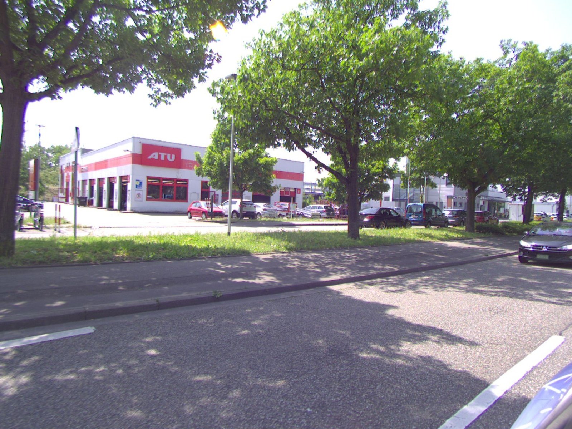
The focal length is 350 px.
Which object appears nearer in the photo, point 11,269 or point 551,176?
point 11,269

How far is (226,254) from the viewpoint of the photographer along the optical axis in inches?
372

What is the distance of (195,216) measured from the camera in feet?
90.5

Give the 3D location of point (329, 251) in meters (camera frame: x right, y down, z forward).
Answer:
(1.34, 1.12, 11.20)

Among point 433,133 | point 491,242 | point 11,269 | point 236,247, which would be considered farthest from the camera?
point 433,133

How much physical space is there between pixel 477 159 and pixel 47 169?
7408 centimetres

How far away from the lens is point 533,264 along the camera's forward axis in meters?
11.5

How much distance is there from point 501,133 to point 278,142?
14.6 metres

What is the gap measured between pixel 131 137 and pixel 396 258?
29833 mm

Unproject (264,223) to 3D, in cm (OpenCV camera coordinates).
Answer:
(-145, 61, 2383)

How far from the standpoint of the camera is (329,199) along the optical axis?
112ft

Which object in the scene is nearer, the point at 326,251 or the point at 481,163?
the point at 326,251

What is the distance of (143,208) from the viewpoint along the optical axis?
1342 inches

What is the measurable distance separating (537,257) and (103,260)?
41.6ft

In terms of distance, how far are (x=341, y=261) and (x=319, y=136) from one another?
7330 mm

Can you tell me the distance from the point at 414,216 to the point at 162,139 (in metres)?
25.5

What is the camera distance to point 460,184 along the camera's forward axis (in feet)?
75.5

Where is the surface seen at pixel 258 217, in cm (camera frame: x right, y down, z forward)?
(-223, 25, 2820)

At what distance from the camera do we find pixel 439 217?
83.7 ft

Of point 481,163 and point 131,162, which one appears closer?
point 481,163

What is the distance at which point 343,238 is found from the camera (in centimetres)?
1419

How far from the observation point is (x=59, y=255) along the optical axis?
24.9 feet

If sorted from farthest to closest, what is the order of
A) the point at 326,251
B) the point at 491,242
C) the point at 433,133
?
the point at 433,133 → the point at 491,242 → the point at 326,251
